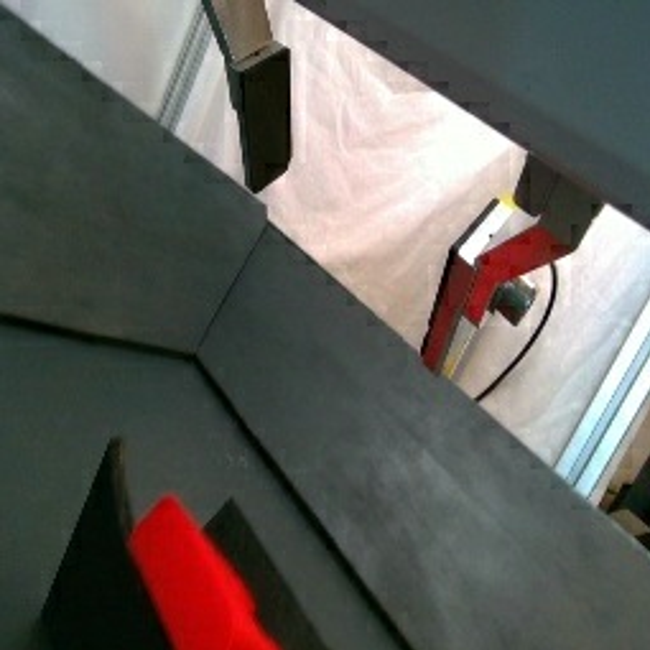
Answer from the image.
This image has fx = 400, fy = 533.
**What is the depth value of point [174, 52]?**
37.1 in

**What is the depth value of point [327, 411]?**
16.9 in

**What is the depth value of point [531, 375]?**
19.8 in

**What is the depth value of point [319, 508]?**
14.6 in

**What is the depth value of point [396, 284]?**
23.7 in

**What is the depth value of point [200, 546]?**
5.7 in

